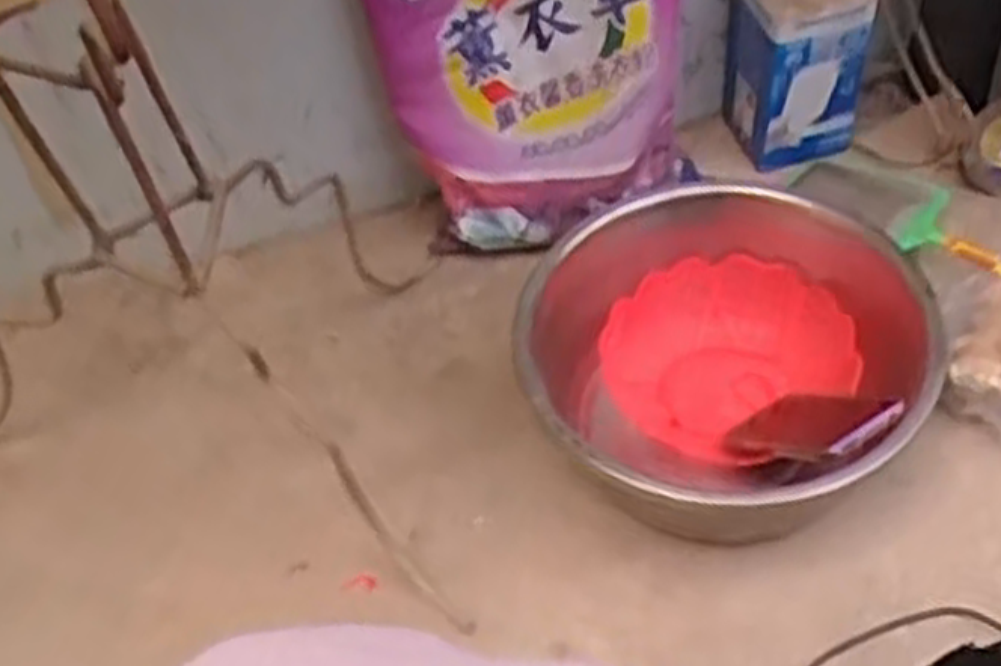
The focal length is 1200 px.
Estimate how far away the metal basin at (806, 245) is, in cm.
93.5
